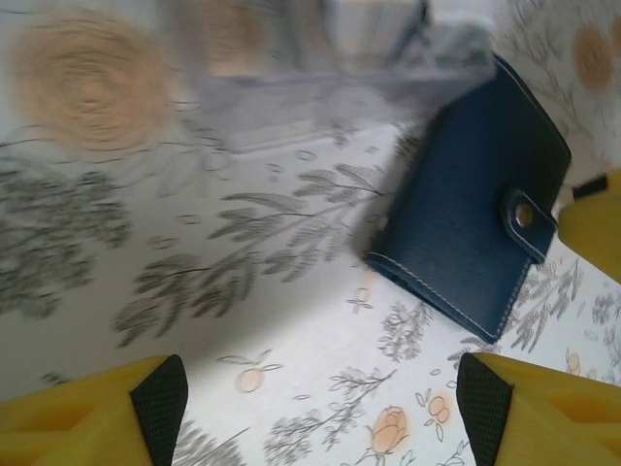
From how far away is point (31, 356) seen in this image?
10.2 cm

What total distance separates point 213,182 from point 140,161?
0.023 metres

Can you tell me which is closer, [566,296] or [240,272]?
[240,272]

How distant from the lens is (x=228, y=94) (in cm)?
12.7

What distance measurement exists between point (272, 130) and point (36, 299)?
0.288 ft

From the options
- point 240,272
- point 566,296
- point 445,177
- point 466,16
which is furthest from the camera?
point 566,296

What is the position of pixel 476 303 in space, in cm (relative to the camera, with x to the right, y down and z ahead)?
(6.7, 2.9, 15.5)

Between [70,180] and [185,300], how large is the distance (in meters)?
0.048

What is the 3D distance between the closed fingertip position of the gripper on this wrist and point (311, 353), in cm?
4.6

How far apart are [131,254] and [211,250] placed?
2.4 centimetres

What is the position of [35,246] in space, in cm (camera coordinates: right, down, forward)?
(-7.7, 0.3, 10.3)

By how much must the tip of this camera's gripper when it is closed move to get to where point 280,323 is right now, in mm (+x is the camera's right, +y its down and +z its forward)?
(-13, -2, 40)

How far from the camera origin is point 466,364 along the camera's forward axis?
88 millimetres

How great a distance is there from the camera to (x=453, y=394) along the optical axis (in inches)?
6.66

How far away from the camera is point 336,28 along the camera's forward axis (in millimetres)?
79

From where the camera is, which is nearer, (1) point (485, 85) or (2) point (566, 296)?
(1) point (485, 85)

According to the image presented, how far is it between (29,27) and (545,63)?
0.228 m

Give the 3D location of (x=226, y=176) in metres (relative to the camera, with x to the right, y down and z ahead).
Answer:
(-0.029, -0.019, 0.126)

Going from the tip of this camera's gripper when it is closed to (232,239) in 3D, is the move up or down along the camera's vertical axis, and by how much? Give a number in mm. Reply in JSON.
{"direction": "up", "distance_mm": 32}

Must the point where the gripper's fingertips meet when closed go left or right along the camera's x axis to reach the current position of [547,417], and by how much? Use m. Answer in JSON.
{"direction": "right", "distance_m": 0.036}

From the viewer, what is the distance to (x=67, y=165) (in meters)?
0.107

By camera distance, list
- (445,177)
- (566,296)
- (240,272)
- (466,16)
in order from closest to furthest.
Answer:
1. (466,16)
2. (240,272)
3. (445,177)
4. (566,296)

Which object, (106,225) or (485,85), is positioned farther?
(485,85)

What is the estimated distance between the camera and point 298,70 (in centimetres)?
13.8

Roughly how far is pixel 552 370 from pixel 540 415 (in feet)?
0.067

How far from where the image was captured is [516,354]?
0.188 m

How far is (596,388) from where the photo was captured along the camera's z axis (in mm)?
69
